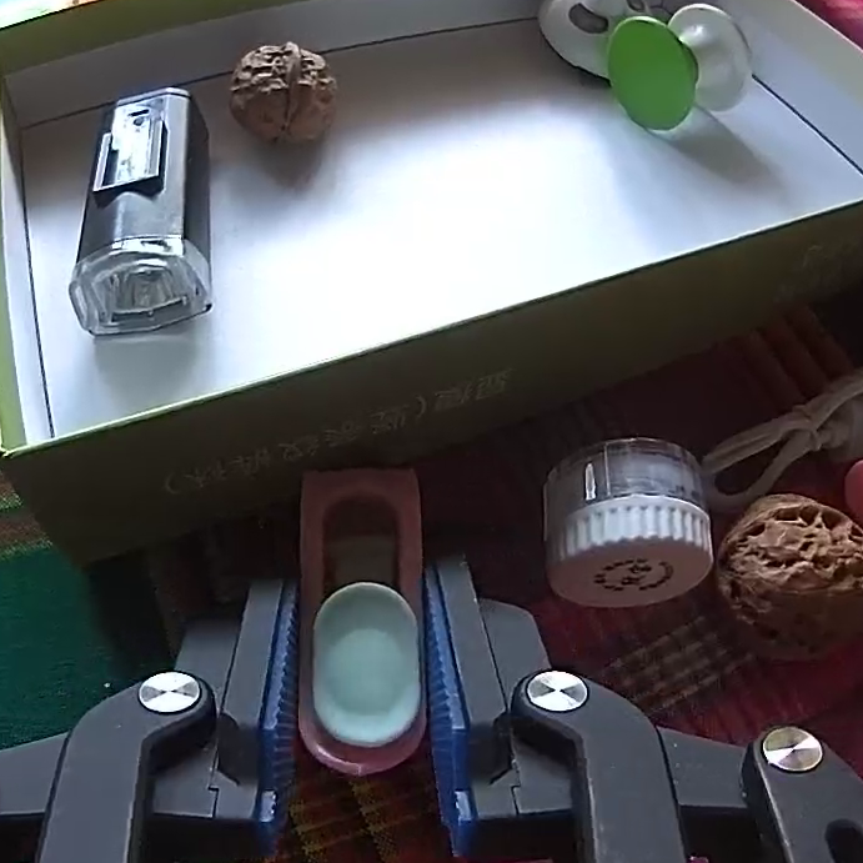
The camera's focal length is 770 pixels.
Which side of the image centre has room free of the black flashlight, left or right?
a) left b) right
Answer: b
Would the claim 'the pink oblong clip sits to the left of the black flashlight from the camera's view' be accurate?
a) yes b) no
Answer: b
Using pixel coordinates with the origin at the top-left corner, does the green-white reel have a smaller x value than the pink oblong clip?
a) yes b) no
Answer: b
Suppose a tracker confused the two and placed the green-white reel at the walnut's location. In the image, is its error toward the left or right?
a) right b) left
Answer: b
